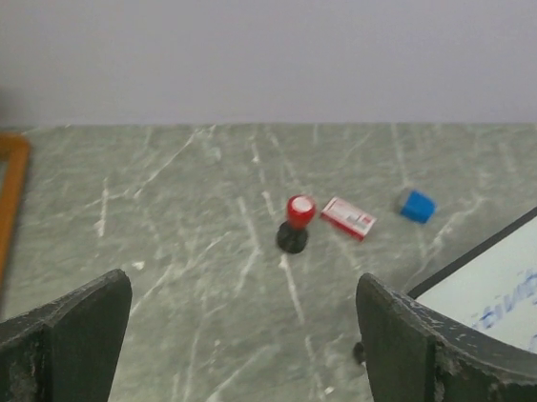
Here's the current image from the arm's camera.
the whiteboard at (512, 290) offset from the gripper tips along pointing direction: 107 millimeters
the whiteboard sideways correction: 226 millimeters to the right
